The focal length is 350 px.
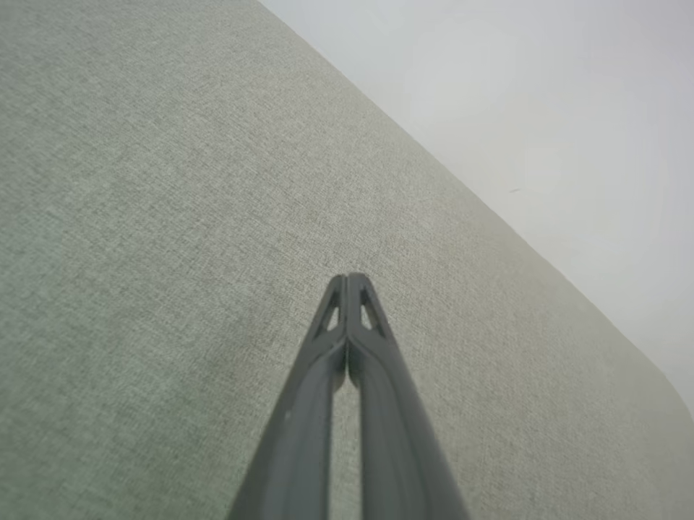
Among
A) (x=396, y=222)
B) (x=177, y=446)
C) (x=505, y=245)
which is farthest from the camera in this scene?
(x=505, y=245)

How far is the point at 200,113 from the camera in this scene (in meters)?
0.196

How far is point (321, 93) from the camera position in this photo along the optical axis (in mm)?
305

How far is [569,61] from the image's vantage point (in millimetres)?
495

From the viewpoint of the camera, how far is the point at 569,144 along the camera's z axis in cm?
55.9

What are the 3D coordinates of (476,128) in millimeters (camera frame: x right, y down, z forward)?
(211, -212, 575)

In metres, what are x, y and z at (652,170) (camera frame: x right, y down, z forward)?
(0.485, -0.143, 0.549)

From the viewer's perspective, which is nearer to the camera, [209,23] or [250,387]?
[250,387]

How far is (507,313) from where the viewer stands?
0.286 meters

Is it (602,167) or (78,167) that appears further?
(602,167)

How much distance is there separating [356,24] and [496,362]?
20.11 inches

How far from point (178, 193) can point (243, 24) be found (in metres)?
0.216

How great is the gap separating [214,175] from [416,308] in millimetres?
136

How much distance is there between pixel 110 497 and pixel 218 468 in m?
0.033

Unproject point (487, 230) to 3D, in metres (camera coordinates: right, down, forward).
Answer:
(0.149, -0.031, 0.372)

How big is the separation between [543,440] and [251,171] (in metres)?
0.252

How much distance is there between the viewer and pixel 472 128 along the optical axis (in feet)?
1.896

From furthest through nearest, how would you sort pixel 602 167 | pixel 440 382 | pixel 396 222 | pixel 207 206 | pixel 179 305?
pixel 602 167
pixel 396 222
pixel 440 382
pixel 207 206
pixel 179 305

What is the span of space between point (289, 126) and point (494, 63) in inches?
16.68

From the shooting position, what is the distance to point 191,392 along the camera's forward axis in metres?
0.124

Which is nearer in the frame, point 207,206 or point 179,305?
point 179,305

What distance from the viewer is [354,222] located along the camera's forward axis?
0.223 m

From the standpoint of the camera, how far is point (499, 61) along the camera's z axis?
1.687 ft
